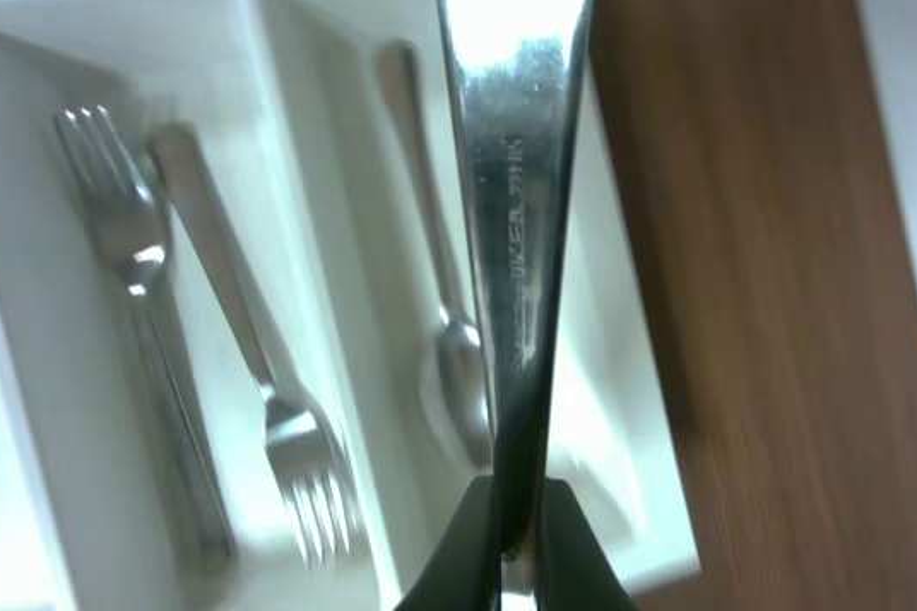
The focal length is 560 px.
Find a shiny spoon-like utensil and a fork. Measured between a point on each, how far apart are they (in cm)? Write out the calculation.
Shiny spoon-like utensil: at (450, 370), depth ≈ 25.2 cm
Fork: at (310, 466), depth ≈ 24.3 cm
Difference in the image plane ≈ 7.4 cm
Depth difference = 25.2 - 24.3 = 0.9 cm
Straight-line distance = sqrt(difference in the image plane^2 + depth difference^2) = sqrt(7.4^2 + 0.9^2) = 7.5 cm
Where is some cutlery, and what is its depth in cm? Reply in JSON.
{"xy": [124, 207], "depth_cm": 23.0}
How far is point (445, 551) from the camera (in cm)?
6.7
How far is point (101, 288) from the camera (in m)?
0.226
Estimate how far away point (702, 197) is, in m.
0.294
